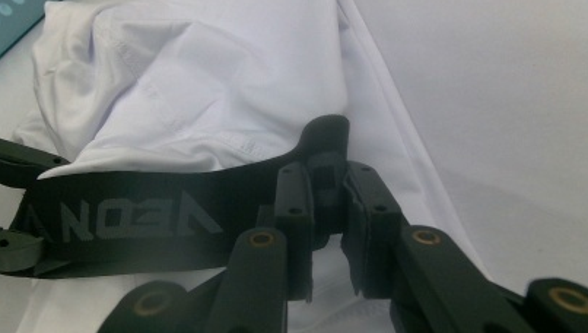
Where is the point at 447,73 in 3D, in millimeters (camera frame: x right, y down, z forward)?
(70, -42, 144)

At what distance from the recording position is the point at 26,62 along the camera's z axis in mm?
278

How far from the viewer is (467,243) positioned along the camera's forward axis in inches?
4.46

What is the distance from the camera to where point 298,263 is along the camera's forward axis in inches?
2.88

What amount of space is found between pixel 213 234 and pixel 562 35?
0.535 ft

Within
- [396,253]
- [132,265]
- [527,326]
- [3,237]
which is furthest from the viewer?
[3,237]

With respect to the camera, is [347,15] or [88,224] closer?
[88,224]

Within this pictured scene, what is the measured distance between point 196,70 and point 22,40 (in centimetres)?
24.4

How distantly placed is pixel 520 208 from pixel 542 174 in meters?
0.015

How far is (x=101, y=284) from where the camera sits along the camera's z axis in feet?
0.510

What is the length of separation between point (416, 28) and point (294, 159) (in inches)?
4.15

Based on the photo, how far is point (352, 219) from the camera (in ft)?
0.272

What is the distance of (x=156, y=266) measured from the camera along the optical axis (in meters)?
0.106

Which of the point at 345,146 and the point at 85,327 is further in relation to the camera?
the point at 85,327

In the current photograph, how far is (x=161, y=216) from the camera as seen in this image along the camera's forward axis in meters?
0.108

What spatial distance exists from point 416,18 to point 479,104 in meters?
0.060

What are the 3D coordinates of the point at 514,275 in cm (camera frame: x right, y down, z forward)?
(7.4, 3.6, 10.5)

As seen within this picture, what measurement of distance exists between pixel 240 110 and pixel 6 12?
280 mm

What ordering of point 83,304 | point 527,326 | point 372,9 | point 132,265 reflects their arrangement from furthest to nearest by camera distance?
point 372,9 > point 83,304 > point 132,265 > point 527,326

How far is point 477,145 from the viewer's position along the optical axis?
12.7 centimetres

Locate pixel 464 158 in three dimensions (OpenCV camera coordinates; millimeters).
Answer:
(68, -3, 126)

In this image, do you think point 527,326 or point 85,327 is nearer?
point 527,326

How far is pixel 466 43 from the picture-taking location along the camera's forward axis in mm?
147
